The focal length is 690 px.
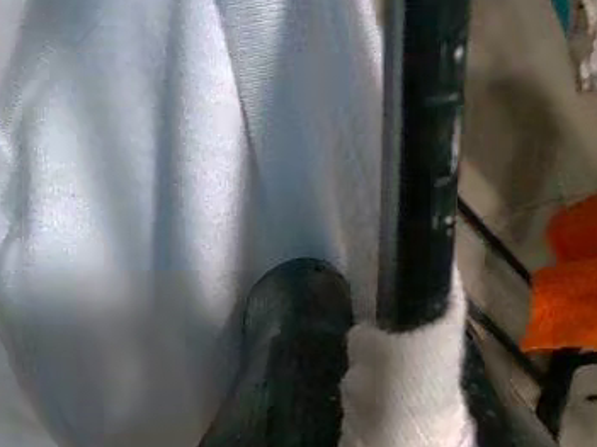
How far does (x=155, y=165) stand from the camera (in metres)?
0.103

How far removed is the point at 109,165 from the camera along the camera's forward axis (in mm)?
112

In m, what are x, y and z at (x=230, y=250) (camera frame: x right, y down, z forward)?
(-0.009, 0.004, 0.092)

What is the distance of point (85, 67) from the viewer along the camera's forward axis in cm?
11.6

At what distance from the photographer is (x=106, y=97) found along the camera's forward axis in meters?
0.112

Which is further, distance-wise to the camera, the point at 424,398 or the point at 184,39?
the point at 184,39

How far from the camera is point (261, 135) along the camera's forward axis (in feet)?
0.286

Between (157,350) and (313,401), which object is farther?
(157,350)

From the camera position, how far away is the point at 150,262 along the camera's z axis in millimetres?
104

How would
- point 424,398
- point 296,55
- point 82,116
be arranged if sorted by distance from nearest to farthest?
point 424,398, point 296,55, point 82,116

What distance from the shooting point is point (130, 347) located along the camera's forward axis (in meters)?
0.107

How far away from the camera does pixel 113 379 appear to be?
11.0cm

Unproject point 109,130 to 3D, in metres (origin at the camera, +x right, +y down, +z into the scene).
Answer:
(-0.031, -0.015, 0.112)

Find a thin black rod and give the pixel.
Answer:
[426,73]

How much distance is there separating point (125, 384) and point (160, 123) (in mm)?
42

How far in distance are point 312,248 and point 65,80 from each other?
0.062 metres
